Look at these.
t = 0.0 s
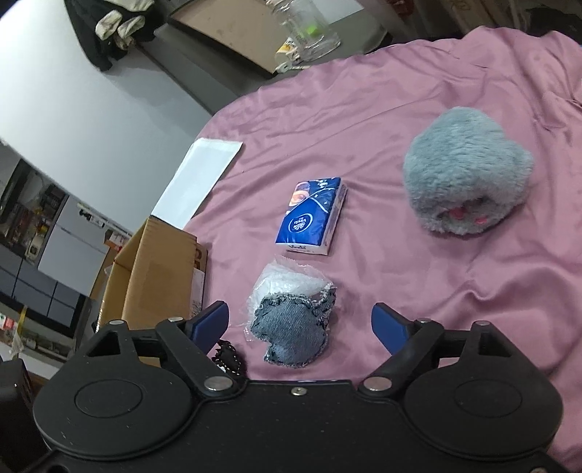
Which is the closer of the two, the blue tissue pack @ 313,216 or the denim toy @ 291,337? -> denim toy
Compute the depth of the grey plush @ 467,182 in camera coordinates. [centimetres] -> 13.3
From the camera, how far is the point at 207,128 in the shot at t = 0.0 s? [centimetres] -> 65.7
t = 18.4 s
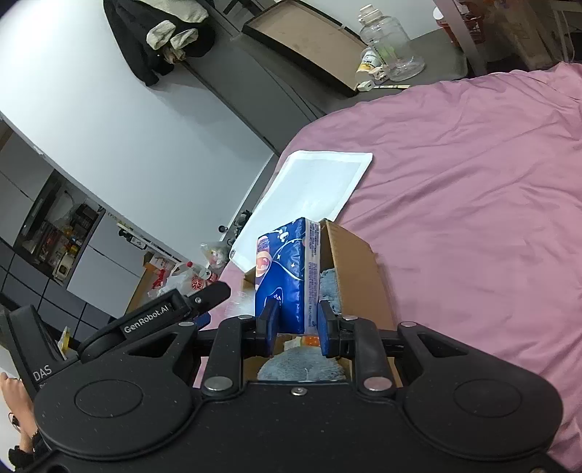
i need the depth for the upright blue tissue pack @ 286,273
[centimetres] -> 14.3
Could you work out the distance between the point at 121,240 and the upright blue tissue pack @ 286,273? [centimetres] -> 256.1
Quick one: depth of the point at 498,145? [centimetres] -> 28.3
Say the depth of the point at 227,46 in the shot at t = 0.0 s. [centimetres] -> 63.0
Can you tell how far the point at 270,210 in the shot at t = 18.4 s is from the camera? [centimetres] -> 58.3
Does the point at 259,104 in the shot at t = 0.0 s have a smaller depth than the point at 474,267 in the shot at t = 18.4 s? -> no
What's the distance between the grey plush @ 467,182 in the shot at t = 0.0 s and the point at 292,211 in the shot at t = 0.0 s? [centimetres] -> 16.0
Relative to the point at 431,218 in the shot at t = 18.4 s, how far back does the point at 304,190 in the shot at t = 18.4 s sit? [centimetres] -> 22.9
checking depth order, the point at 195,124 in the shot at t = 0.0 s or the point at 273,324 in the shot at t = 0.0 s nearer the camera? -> point at 273,324 in the shot at t = 0.0 s
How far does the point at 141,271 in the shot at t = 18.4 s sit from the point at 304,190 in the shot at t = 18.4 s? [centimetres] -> 233.1
